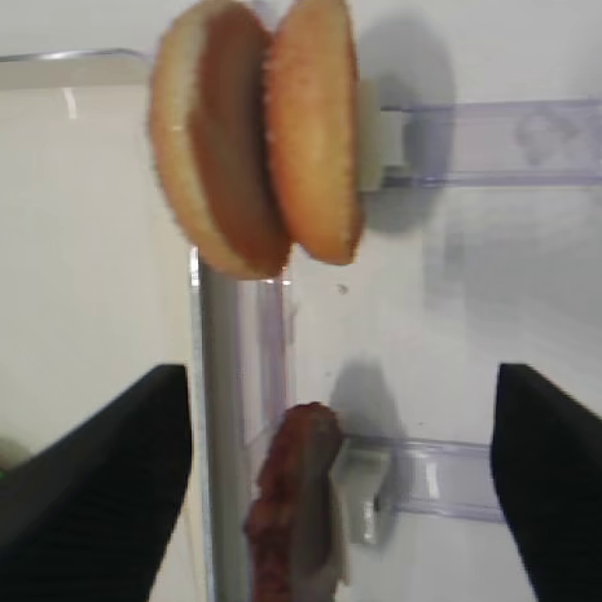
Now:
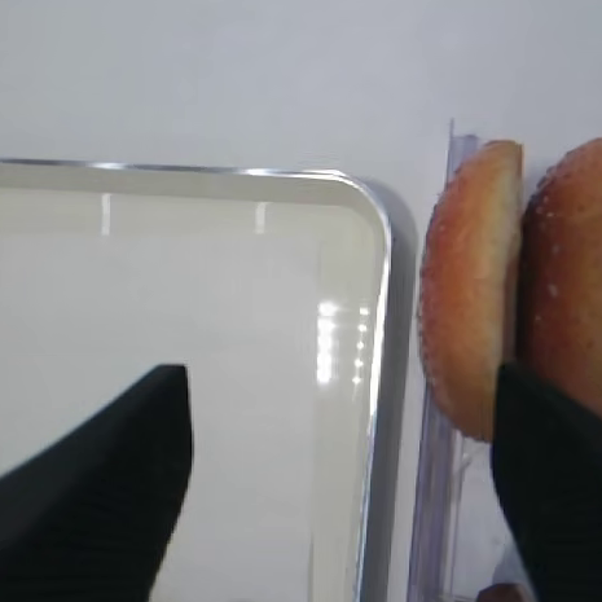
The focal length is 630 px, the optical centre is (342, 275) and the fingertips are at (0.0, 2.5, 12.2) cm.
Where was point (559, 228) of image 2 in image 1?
[271, 77]
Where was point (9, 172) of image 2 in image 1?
out of view
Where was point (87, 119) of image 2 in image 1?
out of view
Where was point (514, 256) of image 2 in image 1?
[202, 106]
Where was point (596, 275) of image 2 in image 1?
[290, 117]
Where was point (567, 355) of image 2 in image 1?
[289, 193]
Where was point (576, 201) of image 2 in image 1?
[279, 50]
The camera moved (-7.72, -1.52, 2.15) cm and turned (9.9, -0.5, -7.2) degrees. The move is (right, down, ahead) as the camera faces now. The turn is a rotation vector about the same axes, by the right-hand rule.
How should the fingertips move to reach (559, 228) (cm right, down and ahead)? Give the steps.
In image 1: (271, 77)
Lens distortion: small
Corrected for the turn = (271, 77) rotated by (-9.9, 0.5, 7.2) degrees = (297, 185)
Disparity in x = 297 − 559 = -262 px
Pixels from centre = 297 − 342 = -45 px
Depth = (focal length × move right − pixels from centre × move ahead) ÷ disparity = (630 × (-7.72) − (-45) × 2.15) ÷ (-262) = (-4863.6 − (-96.75)) ÷ (-262) = -4766.85 ÷ (-262) = 18.2 cm
Right of the camera = (x − centre x) × depth ÷ focal length = (559 − 342) × 18.2 ÷ 630 = 6.3 cm
Down from the camera = (y − centre y) × depth ÷ focal length = (228 − 275) × 18.2 ÷ 630 = -1.4 cm
From the fingertips = (right, down, depth) − fingertips = (6.3, -1.4, 18.2) − (0.0, 2.5, 12.2) = (6.3, -3.9, 6.0) cm
Would the fingertips close on that exact spot? no
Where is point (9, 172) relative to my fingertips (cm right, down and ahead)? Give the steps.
In image 1: out of view, so can't triangulate
Estimated depth ≈ 31.1 cm
Right of the camera ≈ -16.3 cm
Down from the camera ≈ -5.0 cm
From the fingertips = (right, down, depth) − fingertips = (-16.3, -5.0, 31.1) − (0.0, 2.5, 12.2) = (-16.3, -7.5, 18.9) cm
Would the fingertips close on that exact spot? no
